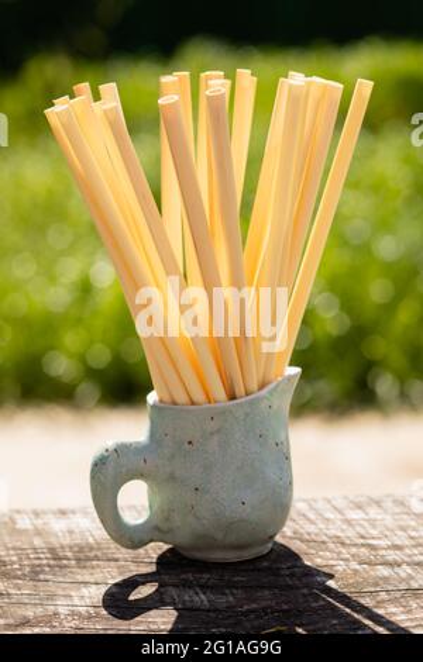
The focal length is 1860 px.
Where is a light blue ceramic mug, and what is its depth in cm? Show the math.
Position in the image: (205, 476)
Endpoints: (100, 520), (288, 441)
Size in pixels = √((288 − 100)² + (520 − 441)²) = 204 px
Physical size ≈ 9.2 cm
Distance from the camera = focal length × physical size / size in pixels = 1860 × 9.2 / 204 = 83.9 cm
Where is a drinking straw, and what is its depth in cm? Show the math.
Position in the image: (229, 220)
Endpoints: (215, 90), (251, 392)
Size in pixels = √((251 − 215)² + (392 − 90)²) = 304 px
Physical size ≈ 12.9 cm
Distance from the camera = focal length × physical size / size in pixels = 1860 × 12.9 / 304 = 78.9 cm
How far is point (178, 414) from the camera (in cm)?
83.5
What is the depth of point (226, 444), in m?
0.84
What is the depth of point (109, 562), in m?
0.87
